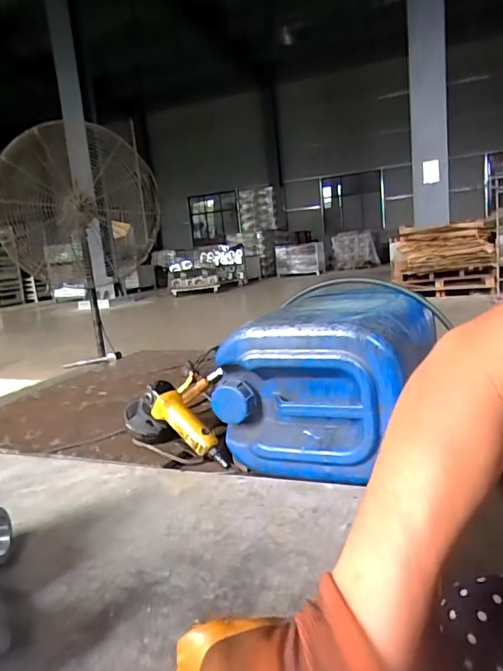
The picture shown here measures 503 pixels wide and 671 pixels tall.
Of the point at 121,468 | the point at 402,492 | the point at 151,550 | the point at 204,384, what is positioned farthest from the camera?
the point at 204,384

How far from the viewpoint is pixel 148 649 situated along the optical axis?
40.7cm

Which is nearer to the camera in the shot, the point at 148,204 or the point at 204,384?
the point at 204,384

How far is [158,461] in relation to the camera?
796 millimetres

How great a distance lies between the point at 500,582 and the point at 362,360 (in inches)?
10.96

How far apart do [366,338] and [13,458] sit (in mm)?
661

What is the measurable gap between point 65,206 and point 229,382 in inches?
73.52

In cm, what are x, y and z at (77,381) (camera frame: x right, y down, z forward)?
(-51.7, 13.6, 141.7)

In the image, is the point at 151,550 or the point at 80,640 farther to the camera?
the point at 151,550

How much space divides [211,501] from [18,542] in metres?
0.242

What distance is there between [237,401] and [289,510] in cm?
17.9

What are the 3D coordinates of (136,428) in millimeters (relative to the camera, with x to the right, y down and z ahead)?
(-206, 166, 854)

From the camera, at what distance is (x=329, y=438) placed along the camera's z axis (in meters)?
0.671

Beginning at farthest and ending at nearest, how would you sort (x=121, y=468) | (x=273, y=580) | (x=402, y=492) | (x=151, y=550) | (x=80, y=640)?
(x=121, y=468)
(x=151, y=550)
(x=273, y=580)
(x=80, y=640)
(x=402, y=492)

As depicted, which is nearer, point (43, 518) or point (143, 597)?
point (143, 597)

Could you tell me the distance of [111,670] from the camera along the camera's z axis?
389 millimetres

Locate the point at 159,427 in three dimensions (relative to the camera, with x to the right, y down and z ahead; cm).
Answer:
(-16.5, 16.5, 85.6)

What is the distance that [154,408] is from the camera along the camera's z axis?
831 mm

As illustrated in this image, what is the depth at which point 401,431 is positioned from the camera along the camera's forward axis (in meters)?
0.311

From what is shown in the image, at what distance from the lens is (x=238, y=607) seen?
1.463 feet

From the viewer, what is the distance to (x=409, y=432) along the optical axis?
0.306m

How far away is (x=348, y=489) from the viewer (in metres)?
0.640

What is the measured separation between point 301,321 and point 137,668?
0.440m
